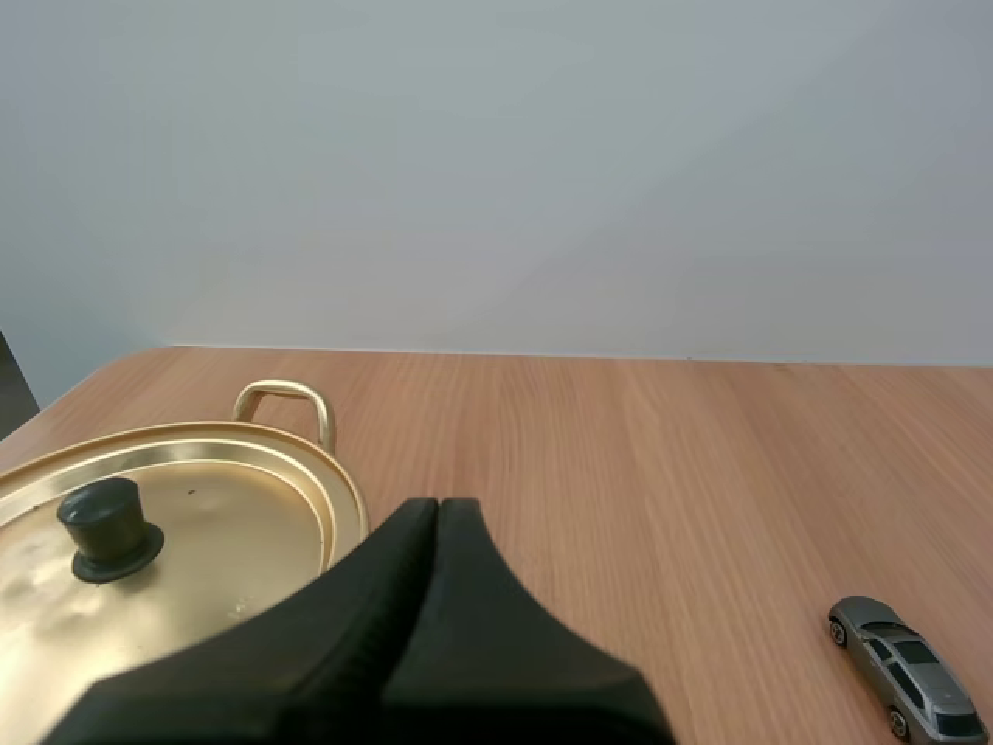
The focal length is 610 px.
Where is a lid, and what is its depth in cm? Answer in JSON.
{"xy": [197, 528], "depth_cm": 23.0}
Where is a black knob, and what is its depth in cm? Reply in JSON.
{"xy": [101, 516], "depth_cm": 19.6}
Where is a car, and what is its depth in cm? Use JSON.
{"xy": [928, 706], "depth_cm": 21.8}
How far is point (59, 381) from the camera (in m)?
0.542
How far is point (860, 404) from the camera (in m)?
0.439
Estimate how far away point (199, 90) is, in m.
0.414
